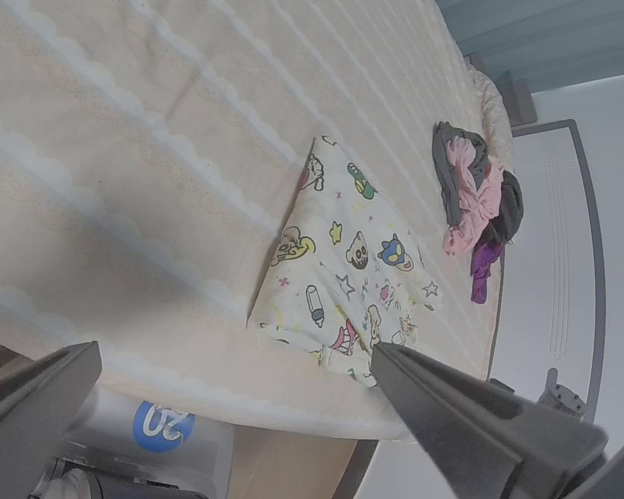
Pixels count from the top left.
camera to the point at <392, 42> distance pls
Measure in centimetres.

52.1 centimetres.

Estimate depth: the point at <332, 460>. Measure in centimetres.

122.9 centimetres.

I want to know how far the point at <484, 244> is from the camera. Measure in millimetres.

871 millimetres.

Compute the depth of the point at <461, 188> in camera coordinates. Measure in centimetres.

68.5 centimetres.

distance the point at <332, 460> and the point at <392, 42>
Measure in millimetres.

1517 millimetres.

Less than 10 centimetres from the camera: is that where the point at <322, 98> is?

No.

